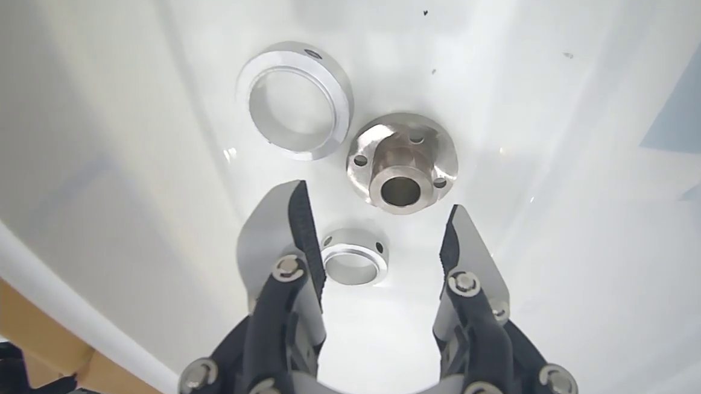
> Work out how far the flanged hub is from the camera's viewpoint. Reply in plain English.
It's 12.6 centimeters away.
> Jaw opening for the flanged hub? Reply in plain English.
5.6 centimeters or so.
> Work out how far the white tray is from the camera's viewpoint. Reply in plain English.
The depth is 11.6 centimeters.
